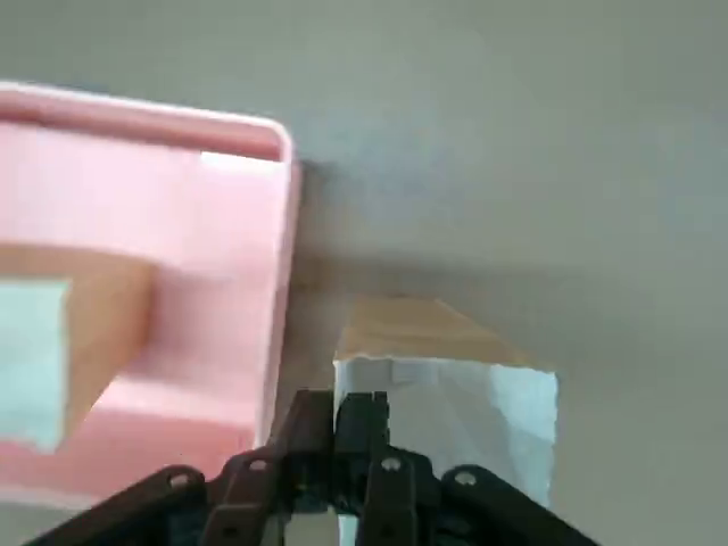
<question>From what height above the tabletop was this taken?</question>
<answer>33.5 centimeters</answer>
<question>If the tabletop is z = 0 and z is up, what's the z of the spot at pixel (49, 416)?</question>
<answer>13.7 centimeters</answer>
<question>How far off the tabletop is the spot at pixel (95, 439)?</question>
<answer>4.5 centimeters</answer>
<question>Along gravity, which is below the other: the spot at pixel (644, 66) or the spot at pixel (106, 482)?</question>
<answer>the spot at pixel (644, 66)</answer>
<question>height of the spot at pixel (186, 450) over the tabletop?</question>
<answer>4.1 centimeters</answer>
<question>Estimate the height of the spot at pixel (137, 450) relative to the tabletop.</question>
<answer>5.0 centimeters</answer>
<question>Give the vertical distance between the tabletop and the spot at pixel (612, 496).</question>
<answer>0.0 centimeters</answer>
